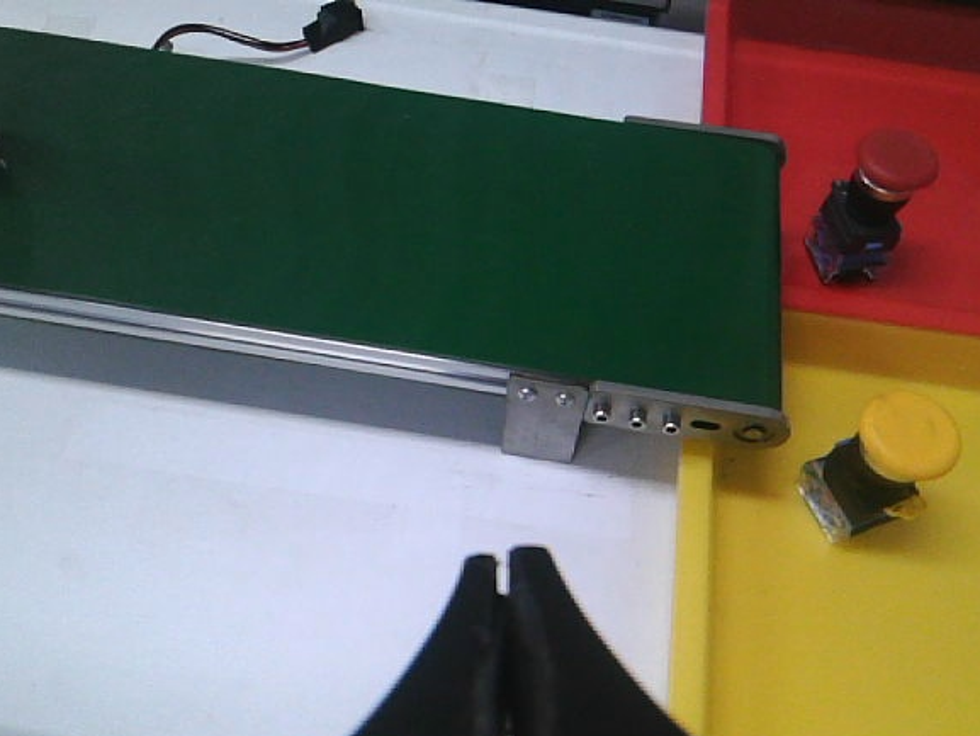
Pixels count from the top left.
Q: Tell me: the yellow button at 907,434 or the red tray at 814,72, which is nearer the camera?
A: the yellow button
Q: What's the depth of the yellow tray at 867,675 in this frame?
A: 34.9 cm
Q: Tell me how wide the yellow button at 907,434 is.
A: 3.7 cm
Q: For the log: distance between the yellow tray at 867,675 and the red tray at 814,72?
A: 37.6 cm
